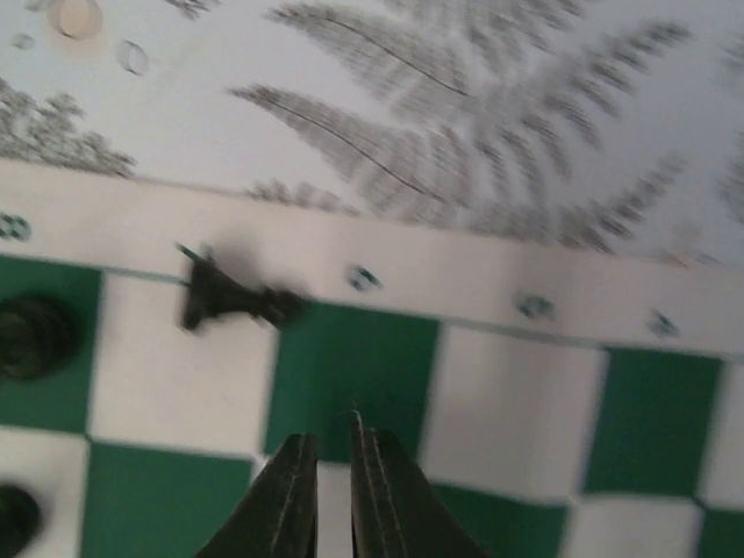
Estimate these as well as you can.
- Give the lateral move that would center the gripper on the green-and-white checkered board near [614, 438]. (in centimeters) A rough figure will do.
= right 6
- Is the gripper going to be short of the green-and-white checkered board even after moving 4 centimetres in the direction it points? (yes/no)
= No.
